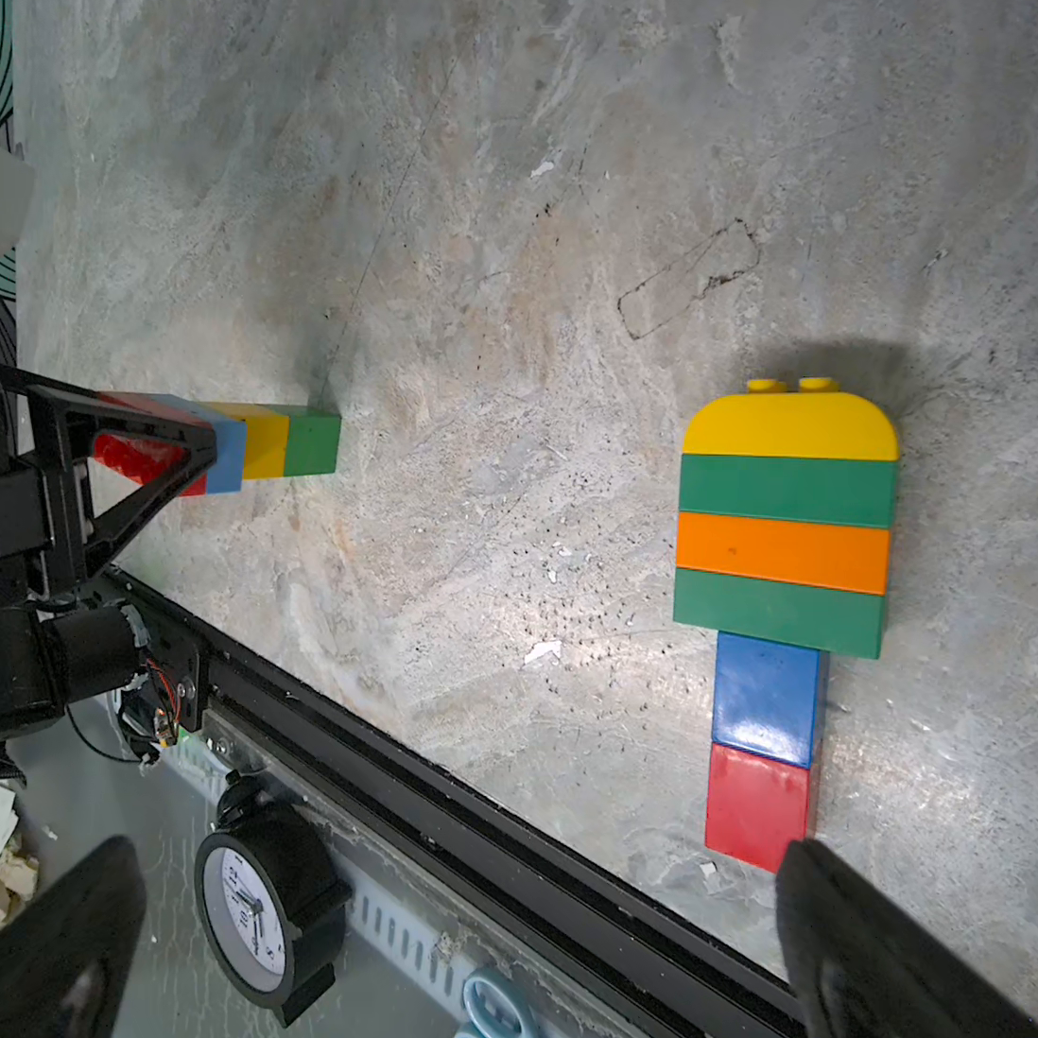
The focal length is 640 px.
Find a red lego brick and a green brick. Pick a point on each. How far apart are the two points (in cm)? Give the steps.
Red lego brick: at (759, 792), depth ≈ 22.1 cm
Green brick: at (797, 614), depth ≈ 20.9 cm
Offset across the image ≈ 6.0 cm
Depth offset = 22.1 - 20.9 = 1.2 cm
Distance = sqrt(offset across the image^2 + depth offset^2) = sqrt(6.0^2 + 1.2^2) = 6.1 cm
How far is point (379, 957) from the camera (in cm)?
39.0
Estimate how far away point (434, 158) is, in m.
0.32
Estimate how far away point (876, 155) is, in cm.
21.0
